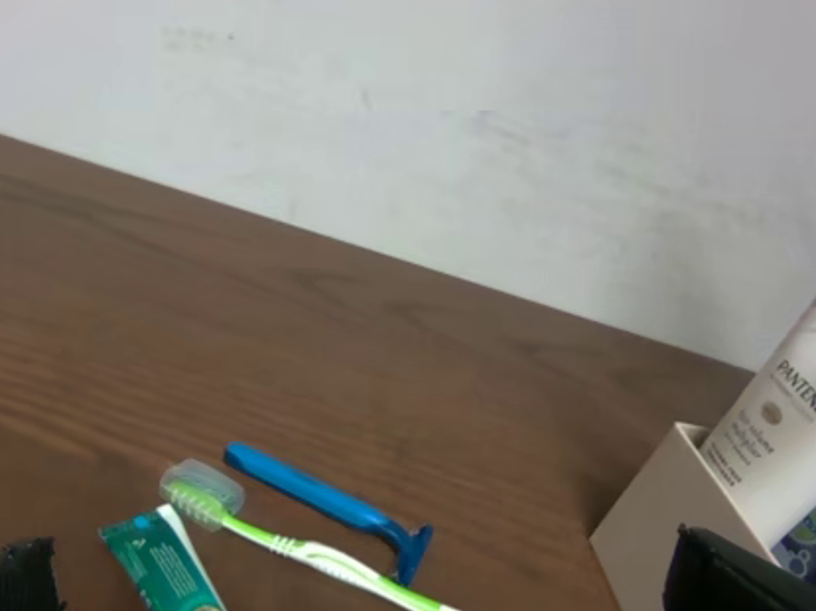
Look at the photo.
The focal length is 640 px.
Prompt: If the gripper is at the image centre, which way, right or left, must it move in the image to get away from the toothbrush at (198,505)?
Response: Right.

Prompt: If you had to nudge the green toothpaste tube at (150,544) into the gripper's reach, which direction, right or left, in the camera frame would you nudge it?
Response: Right.

Prompt: If you read the photo like a line of Hebrew text, does the toothbrush at (198,505) come after or before the middle?
Response: After.

Prompt: If I crop the image to keep only what lies left of the gripper, will the green toothpaste tube at (150,544) still be in the crop?
Response: Yes.

Prompt: Which side of the frame, right or left, holds the blue razor at (251,460)?
Response: Left.

